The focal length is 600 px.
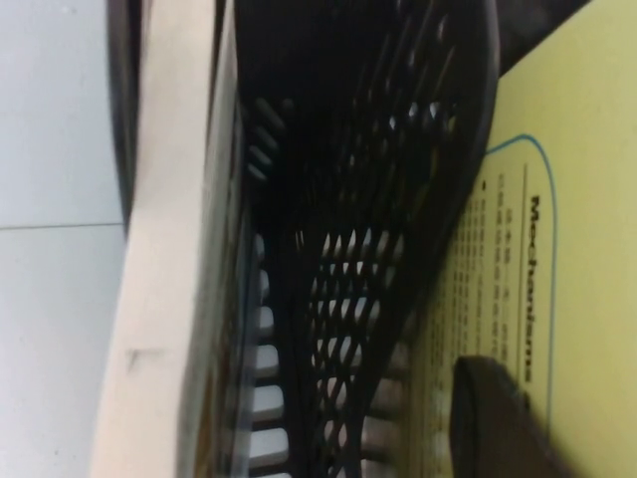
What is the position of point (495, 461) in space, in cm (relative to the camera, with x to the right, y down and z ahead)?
(2.2, 2.6, 7.4)

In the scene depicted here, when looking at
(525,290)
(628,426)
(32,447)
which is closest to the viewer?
(628,426)

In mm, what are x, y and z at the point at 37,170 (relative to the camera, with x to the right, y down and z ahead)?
(-180, -50, 394)

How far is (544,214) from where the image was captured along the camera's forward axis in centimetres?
10.2

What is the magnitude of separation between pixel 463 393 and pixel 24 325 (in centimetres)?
32.8

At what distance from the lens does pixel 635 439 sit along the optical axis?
0.07 metres

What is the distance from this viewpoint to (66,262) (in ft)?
1.26

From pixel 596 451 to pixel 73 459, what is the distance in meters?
0.33

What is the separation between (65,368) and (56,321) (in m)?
0.03

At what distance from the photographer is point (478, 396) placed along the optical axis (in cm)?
9.2

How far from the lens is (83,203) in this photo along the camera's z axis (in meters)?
0.40

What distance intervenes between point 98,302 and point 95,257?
0.100 ft

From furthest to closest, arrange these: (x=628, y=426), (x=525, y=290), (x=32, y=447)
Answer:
(x=32, y=447) → (x=525, y=290) → (x=628, y=426)

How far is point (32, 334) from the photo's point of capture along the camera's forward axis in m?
0.36

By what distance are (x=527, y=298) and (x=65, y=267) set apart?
1.110 ft

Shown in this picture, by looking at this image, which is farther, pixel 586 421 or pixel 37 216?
pixel 37 216

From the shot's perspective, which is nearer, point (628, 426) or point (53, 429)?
point (628, 426)

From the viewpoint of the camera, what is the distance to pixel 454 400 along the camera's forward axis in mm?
111

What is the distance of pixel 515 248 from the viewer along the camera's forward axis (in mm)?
113

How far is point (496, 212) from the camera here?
0.401ft

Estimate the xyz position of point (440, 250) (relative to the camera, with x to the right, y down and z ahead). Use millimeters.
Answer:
(32, 1, 152)

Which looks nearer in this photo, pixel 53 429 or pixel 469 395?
pixel 469 395
